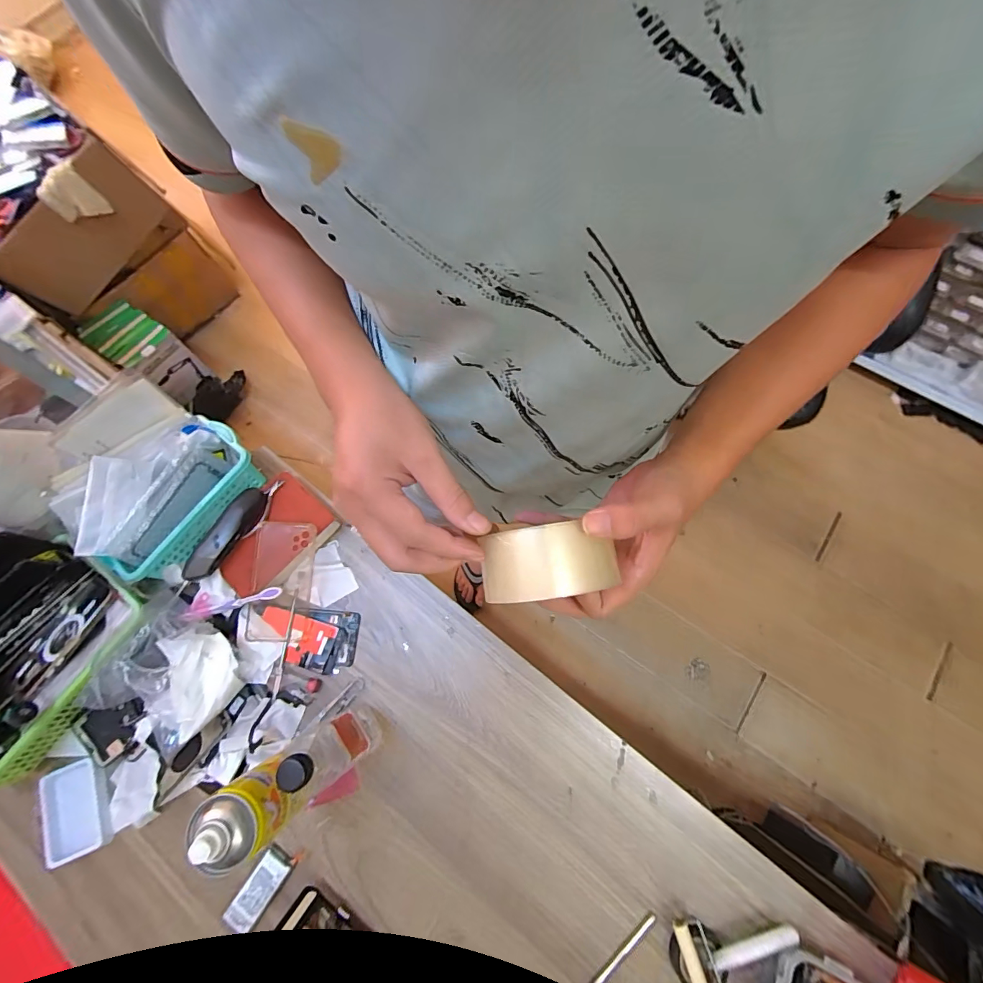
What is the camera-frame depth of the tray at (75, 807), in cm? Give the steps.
Edges: (70, 763), (79, 858)
Physical size across the view ~ 12.2 cm
Size in the image = sqrt((79 - 70)**2 + (858 - 763)**2) = 95 px
Focal length ~ 450 px
Distance from the camera = focal length * physical size / size in the image = 450 * 12.2 / 95 = 57.8 cm
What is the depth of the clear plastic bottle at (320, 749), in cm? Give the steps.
Edges: (281, 793), (372, 715)
Physical size across the view ~ 13.3 cm
Size in the image = sqrt((372 - 281)**2 + (793 - 715)**2) = 120 px
Distance from the camera = focal length * physical size / size in the image = 450 * 13.3 / 120 = 49.9 cm
